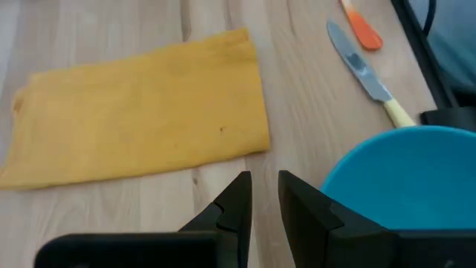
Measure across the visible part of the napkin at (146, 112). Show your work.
Actual size ≈ 23.4 cm
Edges: (12, 141), (261, 88)
Size in pixels = √((261 − 12)² + (141 − 88)²) = 255 px
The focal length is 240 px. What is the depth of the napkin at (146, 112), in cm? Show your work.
Distance from the camera = focal length × actual size / size in pixels = 240 × 23.4 / 255 = 22.0 cm
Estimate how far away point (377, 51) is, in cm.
24.5
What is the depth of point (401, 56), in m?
0.242
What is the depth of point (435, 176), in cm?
15.9
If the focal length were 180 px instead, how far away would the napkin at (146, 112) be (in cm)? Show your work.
Distance from the camera = focal length × actual size / size in pixels = 180 × 23.4 / 255 = 16.5 cm
